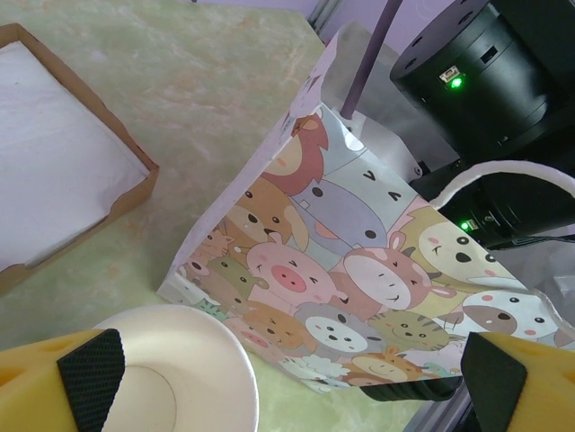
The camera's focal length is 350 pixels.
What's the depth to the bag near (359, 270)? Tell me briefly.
Seen from the camera, the bag near (359, 270) lies at a depth of 0.207 m.
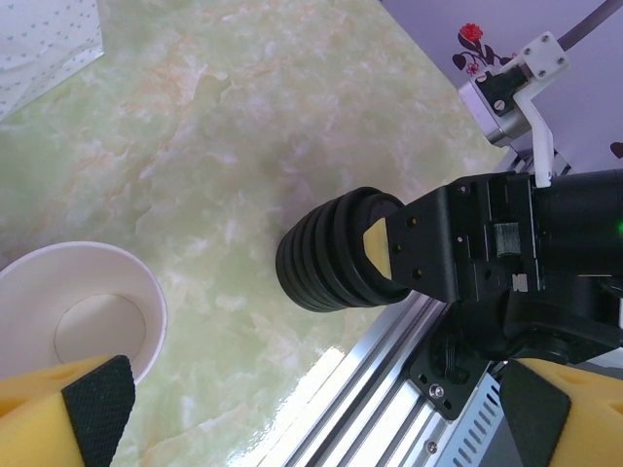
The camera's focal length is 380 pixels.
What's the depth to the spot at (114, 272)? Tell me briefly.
Seen from the camera, the spot at (114, 272) lies at a depth of 0.246 m.
